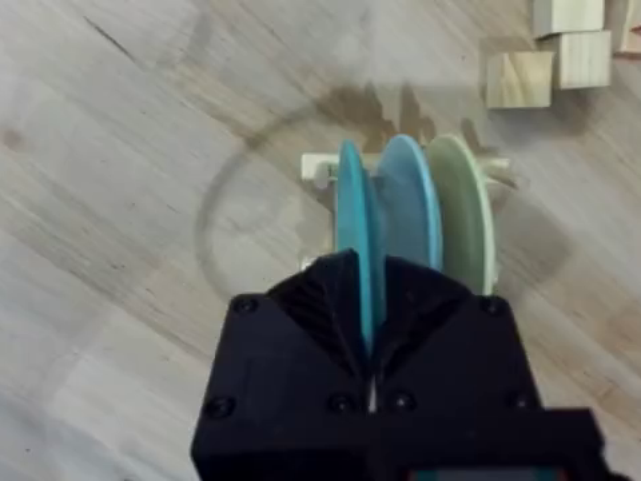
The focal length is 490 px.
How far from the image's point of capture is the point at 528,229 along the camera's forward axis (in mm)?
313

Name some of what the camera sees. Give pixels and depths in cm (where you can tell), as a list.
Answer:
- pale sky-blue plate [402,201]
- turquoise plate [357,227]
- dish rack [321,170]: 28.8 cm
- cream-yellow plate [465,215]: 21.7 cm
- blocks [560,60]: 26.2 cm

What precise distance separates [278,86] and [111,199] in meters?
0.12

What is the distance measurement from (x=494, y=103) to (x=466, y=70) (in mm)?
31

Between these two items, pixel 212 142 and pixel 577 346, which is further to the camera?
pixel 577 346

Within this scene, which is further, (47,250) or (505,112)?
(47,250)

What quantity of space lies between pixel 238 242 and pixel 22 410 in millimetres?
190

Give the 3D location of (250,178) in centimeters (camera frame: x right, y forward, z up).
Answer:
(-4.3, 30.9, 3.9)

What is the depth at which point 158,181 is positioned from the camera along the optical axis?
1.020ft

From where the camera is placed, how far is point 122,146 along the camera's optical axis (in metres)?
0.31

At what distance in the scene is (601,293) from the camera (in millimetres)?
323

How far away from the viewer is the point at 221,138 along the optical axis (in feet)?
1.00

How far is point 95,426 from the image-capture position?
35.4 centimetres

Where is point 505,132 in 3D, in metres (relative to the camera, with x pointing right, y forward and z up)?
(0.117, 0.299, 0.068)

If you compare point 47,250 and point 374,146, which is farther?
point 47,250

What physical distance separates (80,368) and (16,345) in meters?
0.04

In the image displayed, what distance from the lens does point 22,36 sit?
29.3cm

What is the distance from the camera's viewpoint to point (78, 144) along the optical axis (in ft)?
1.01
